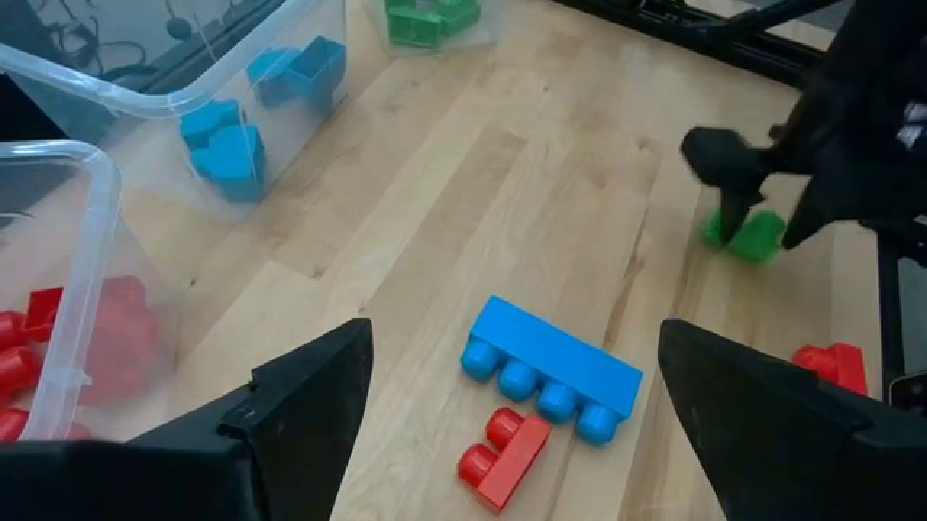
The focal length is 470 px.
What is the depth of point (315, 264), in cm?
40.7
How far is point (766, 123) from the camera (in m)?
0.580
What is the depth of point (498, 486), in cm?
30.3
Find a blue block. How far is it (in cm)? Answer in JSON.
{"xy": [587, 382], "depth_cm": 34.2}
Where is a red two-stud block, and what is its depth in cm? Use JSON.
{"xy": [490, 471], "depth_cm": 30.8}
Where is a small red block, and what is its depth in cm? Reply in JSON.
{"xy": [47, 297], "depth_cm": 31.6}
